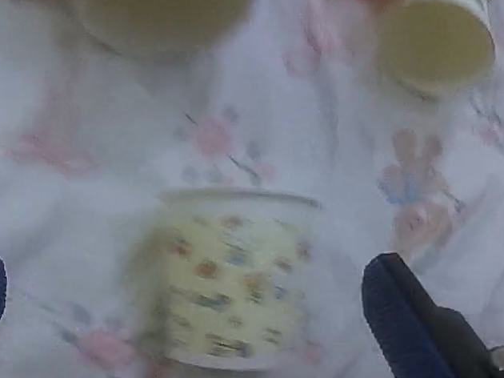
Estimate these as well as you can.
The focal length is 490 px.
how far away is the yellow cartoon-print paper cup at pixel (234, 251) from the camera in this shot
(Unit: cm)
18.0 centimeters.

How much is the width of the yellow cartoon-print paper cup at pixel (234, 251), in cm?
5.8 centimeters.

